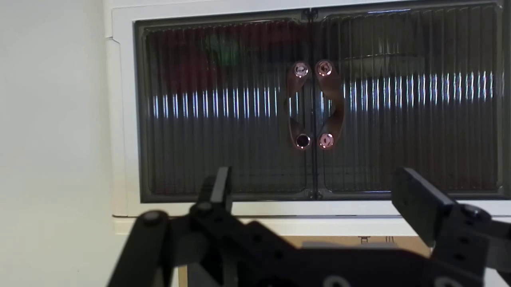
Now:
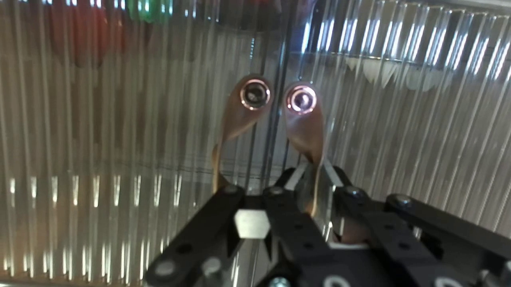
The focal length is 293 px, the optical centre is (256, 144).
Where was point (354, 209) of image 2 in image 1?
on the gripper
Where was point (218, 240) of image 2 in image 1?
on the gripper
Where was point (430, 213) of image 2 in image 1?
on the gripper
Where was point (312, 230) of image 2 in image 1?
on the gripper
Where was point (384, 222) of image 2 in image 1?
on the gripper
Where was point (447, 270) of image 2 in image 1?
on the gripper
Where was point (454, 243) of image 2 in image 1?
on the gripper
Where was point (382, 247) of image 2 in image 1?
on the gripper
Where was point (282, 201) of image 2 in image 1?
on the gripper
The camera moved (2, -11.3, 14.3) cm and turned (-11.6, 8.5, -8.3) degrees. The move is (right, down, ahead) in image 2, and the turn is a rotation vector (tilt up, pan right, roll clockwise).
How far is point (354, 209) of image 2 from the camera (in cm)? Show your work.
In image 1: it moves with the camera, so can't triangulate
Depth ≈ 11.3 cm
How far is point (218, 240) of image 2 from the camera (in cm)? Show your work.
In image 1: it moves with the camera, so can't triangulate
Depth ≈ 9.8 cm
